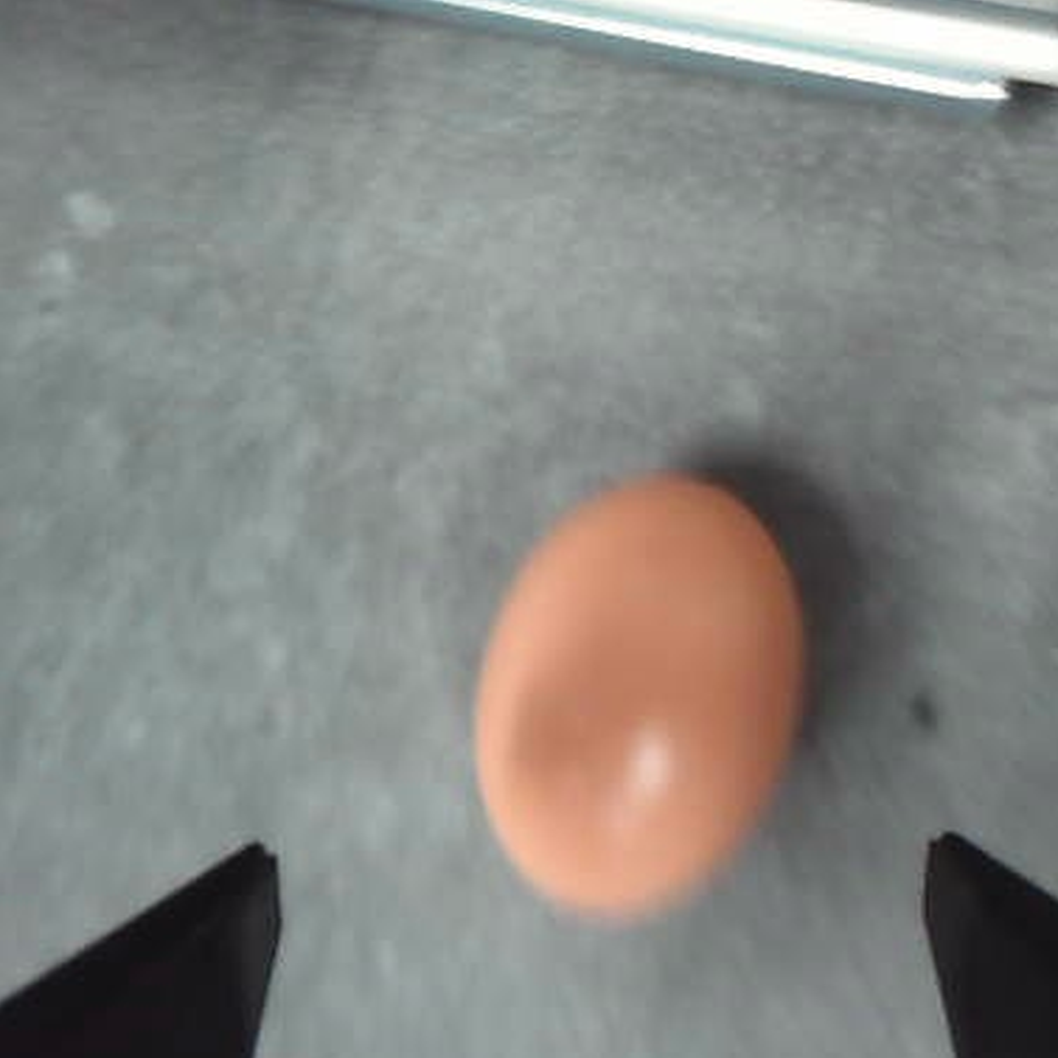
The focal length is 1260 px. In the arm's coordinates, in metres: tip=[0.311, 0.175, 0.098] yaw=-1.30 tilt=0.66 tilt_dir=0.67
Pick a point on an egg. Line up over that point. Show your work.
Egg: pixel (638, 708)
Going straight down, the gripper lands at: (699, 881)
Error right in the picture ≈ -0.006 m
Error up in the picture ≈ 0.022 m
Picture right, in the arm's axes = (cos(yaw), sin(yaw)) = (cos(-1.30), sin(-1.30)) = (0.267, -0.964)
Picture up, in the arm's axes = (-sin(yaw), cos(yaw)) = (0.964, 0.267)
Move = error right × picture right + error up × picture up = -0.006 × (0.267, -0.964) + 0.022 × (0.964, 0.267) = (0.020, 0.012) m
Target = tip + move = (0.311, 0.175) + (0.020, 0.012) = (0.331, 0.187) m
Length of the move = √(0.020² + 0.012²) = 0.023 m
Already lined up (within 0.02 m)? 0.023 ≥ 0.02, so no
